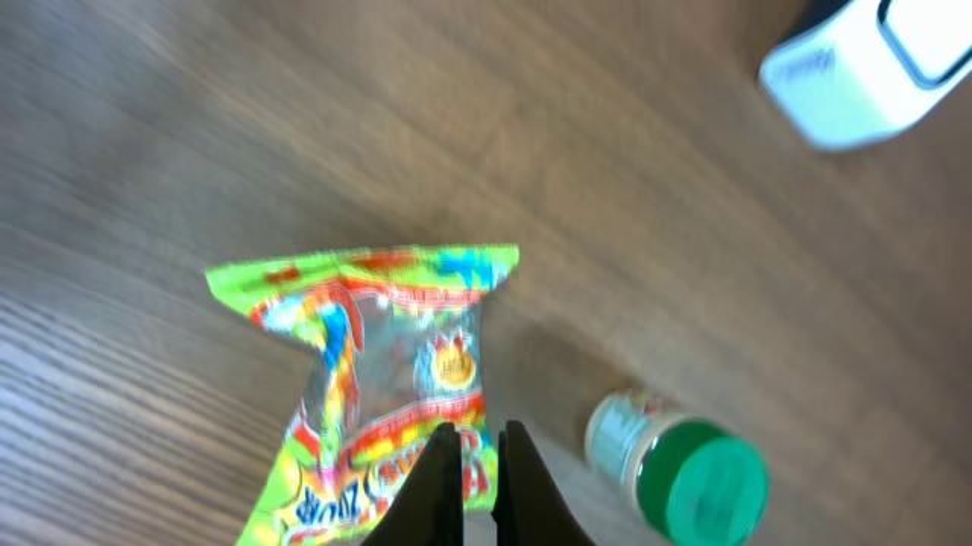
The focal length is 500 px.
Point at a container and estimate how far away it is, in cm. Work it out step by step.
Position in the image: (687, 472)
Endpoints: (645, 519), (705, 418)
Apparent size = √((705 - 645)² + (519 - 418)²) = 117 px
Physical size ≈ 6.1 cm
Depth = focal length × physical size / apparent size = 500 × 6.1 / 117 = 26.1 cm
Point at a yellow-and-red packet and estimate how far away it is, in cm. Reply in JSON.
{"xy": [380, 305], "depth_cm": 24.7}
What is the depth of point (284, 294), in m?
0.233
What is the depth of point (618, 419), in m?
0.292
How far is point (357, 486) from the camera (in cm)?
24.8
